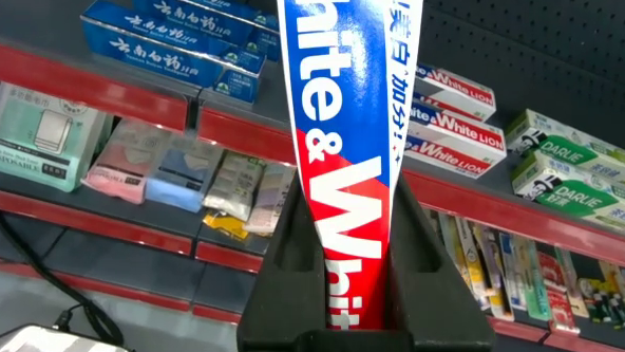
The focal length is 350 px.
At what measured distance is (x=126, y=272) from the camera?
1006 mm

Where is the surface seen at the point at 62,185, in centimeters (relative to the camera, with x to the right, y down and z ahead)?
(-49.8, 1.9, 69.1)

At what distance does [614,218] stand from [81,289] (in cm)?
122.9

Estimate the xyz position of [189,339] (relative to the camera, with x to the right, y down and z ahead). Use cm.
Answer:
(-38.0, 50.2, 105.9)

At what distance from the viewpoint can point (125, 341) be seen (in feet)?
3.315

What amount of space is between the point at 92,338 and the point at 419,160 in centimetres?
95.8

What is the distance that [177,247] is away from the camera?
2.405 ft

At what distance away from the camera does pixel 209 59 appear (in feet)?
1.195

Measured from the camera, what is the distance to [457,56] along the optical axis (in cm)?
62.0

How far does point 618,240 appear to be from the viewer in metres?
0.466

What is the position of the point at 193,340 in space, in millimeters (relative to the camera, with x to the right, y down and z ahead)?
(-368, 506, 1060)

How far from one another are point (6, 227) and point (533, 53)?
1.315 m

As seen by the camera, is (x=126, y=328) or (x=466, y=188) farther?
(x=126, y=328)

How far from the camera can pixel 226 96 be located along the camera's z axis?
396 mm

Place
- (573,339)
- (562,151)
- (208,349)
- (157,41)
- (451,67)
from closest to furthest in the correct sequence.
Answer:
(157,41), (562,151), (451,67), (573,339), (208,349)

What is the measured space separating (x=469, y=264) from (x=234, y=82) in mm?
720

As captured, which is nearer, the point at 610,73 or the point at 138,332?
the point at 610,73

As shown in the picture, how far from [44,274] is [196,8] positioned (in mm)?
928

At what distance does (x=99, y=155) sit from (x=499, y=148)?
2.397 feet

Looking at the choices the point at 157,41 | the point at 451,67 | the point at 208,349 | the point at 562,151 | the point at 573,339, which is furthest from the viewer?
the point at 208,349

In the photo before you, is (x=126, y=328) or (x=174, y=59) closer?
(x=174, y=59)

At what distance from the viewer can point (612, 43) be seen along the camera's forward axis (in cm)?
56.5

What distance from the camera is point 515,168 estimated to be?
45.6 centimetres
